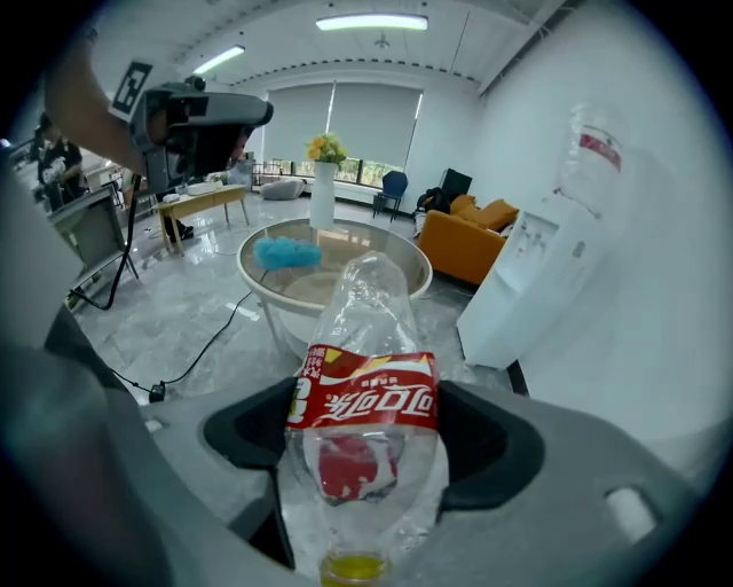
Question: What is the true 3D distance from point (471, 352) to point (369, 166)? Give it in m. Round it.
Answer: around 3.95 meters

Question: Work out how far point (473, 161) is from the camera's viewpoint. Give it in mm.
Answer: around 2183 millimeters

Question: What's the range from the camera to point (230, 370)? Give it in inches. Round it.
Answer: around 22 inches

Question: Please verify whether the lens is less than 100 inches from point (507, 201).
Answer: yes

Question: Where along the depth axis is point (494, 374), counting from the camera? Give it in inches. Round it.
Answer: around 31 inches

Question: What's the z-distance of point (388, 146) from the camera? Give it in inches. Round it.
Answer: around 112 inches

